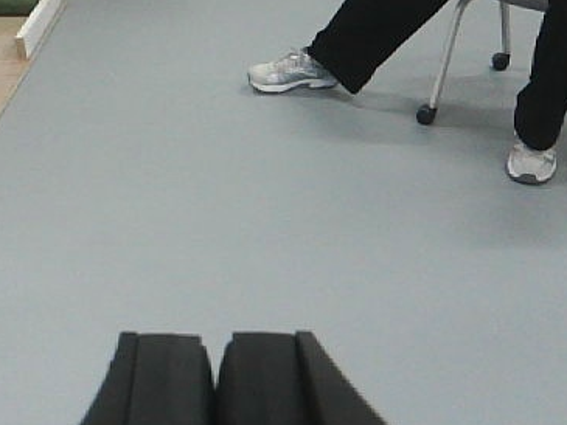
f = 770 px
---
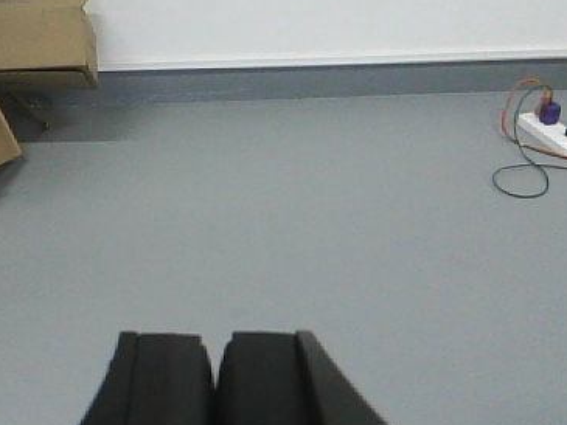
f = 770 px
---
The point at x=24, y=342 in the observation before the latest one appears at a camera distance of 1.42 m.
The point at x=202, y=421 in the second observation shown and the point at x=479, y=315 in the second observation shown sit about 1.49 m from each other.
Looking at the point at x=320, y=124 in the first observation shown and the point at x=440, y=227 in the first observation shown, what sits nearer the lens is the point at x=440, y=227 in the first observation shown.
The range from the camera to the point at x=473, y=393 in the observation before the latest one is 1.37 m.
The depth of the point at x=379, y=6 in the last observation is 2.21 m.
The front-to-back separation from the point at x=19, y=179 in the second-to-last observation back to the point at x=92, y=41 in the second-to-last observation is 0.83 m.
